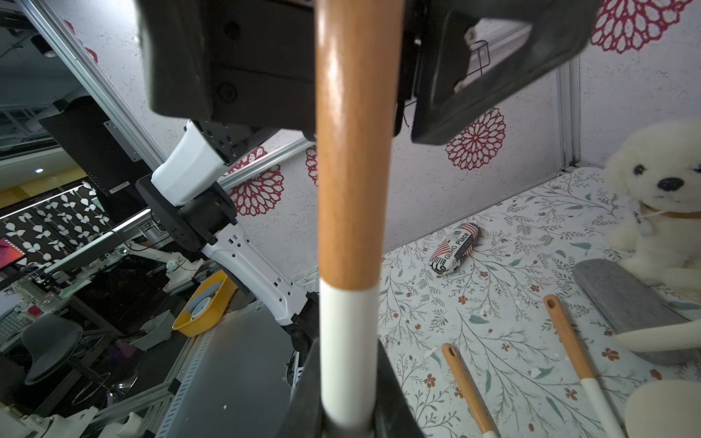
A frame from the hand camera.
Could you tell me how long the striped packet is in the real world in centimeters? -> 15.6 cm
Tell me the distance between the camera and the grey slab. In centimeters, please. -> 35.1 cm
